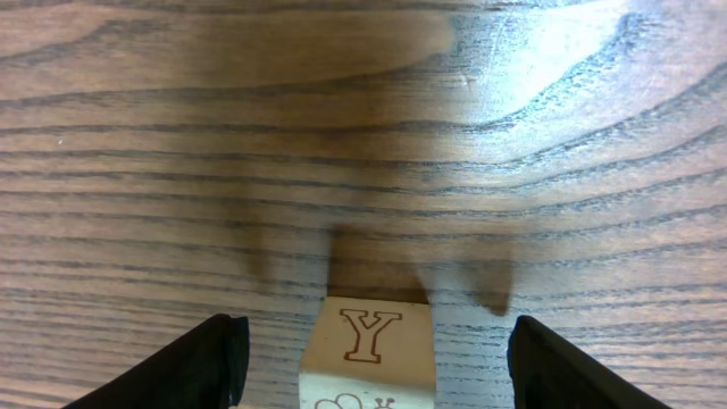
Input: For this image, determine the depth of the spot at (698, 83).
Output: 80 mm.
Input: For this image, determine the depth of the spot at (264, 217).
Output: 104 mm.
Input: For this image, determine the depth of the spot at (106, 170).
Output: 105 mm.
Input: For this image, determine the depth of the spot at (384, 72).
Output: 87 mm.
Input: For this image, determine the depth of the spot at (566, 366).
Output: 67 mm.
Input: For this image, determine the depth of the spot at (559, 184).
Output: 91 mm.
